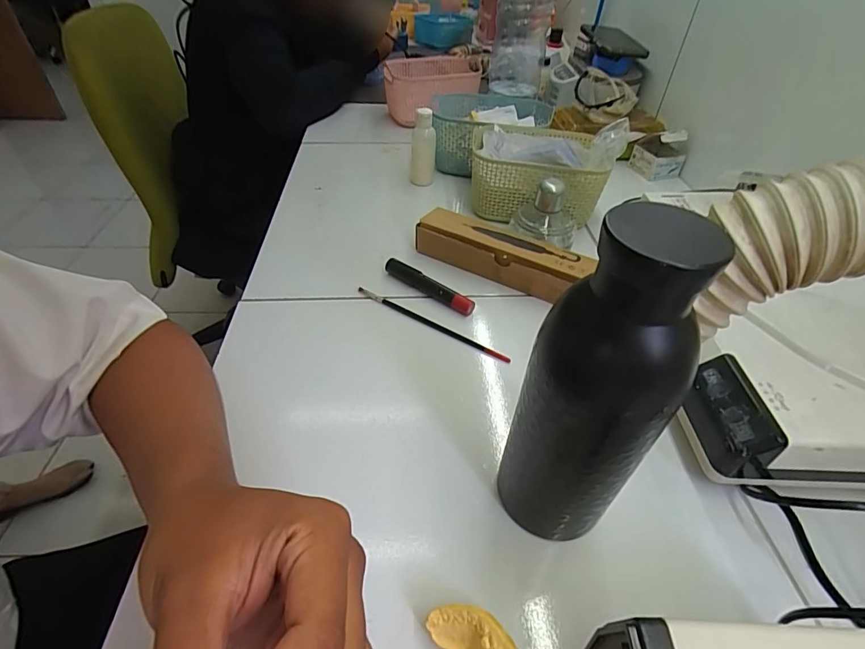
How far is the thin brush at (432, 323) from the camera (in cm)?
42.5
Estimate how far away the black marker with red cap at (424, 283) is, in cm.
45.4
